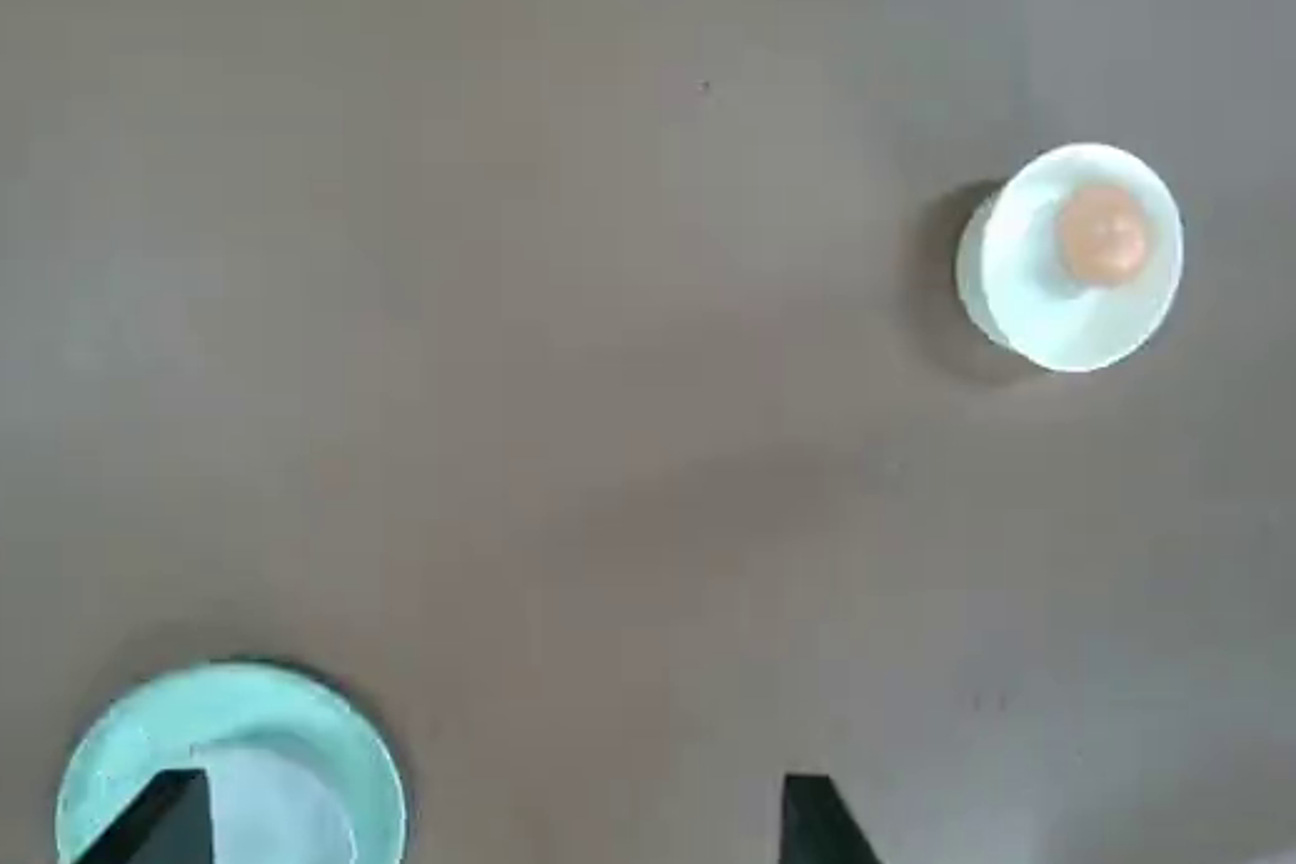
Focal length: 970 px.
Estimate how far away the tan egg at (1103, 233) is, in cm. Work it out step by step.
True size ≈ 5.6 cm
Opposite edges: (1103, 183), (1103, 285)
Size in pixels = 285 − 183 = 102 px
Depth = focal length × true size / size in pixels = 970 × 5.6 / 102 = 53.3 cm
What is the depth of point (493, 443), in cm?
53.7
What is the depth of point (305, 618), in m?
0.54
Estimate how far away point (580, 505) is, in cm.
54.9
